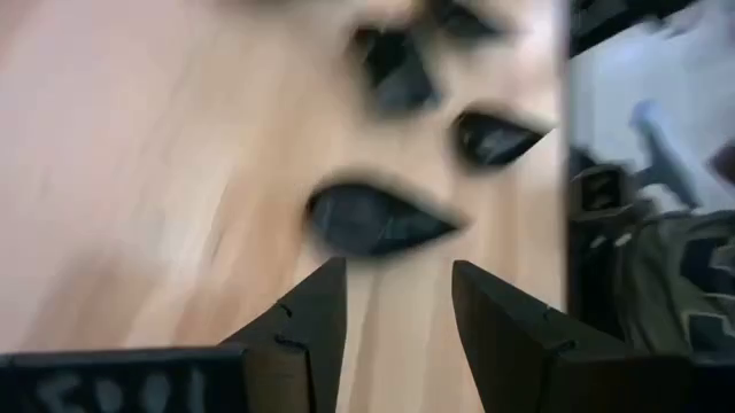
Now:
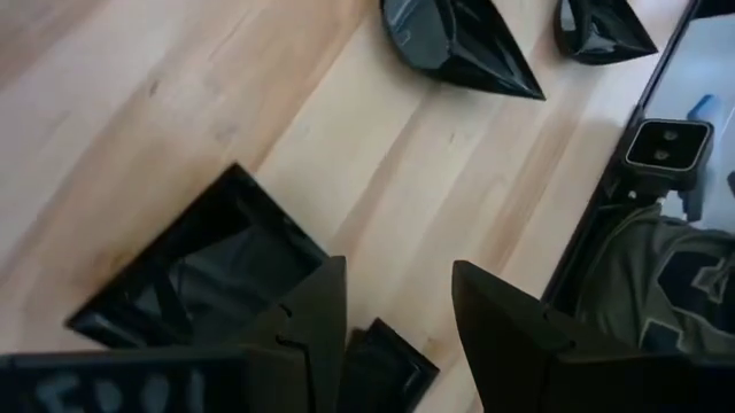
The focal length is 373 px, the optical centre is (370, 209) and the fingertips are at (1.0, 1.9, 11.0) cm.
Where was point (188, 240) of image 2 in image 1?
out of view
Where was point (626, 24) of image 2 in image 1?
[514, 127]
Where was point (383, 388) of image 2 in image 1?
out of view
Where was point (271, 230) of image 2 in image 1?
out of view
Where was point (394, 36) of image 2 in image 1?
[331, 241]
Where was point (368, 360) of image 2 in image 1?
out of view
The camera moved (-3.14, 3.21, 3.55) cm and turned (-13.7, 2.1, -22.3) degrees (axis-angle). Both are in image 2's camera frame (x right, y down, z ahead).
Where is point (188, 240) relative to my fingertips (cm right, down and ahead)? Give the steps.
Match in image 1: out of view, so can't triangulate
Estimated depth ≈ 11.7 cm
Right of the camera = (x - centre x) * depth / focal length = (188 - 370) * 11.7 / 373 = -5.7 cm
Down from the camera = (y - centre y) * depth / focal length = (240 - 209) * 11.7 / 373 = 1.0 cm
Offset = (right, down, depth) - fingertips = (-5.7, 1.0, 11.7) - (1.0, 1.9, 11.0) = (-6.7, -0.9, 0.7) cm
Would closing now pinch that exact spot? no
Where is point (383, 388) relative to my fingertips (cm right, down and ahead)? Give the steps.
Match in image 1: out of view, so can't triangulate
Estimated depth ≈ 18.1 cm
Right of the camera = (x - centre x) * depth / focal length = (383 - 370) * 18.1 / 373 = 0.6 cm
Down from the camera = (y - centre y) * depth / focal length = (388 - 209) * 18.1 / 373 = 8.7 cm
Offset = (right, down, depth) - fingertips = (0.6, 8.7, 18.1) - (1.0, 1.9, 11.0) = (-0.4, 6.8, 7.1) cm
Would closing now pinch that exact spot? no
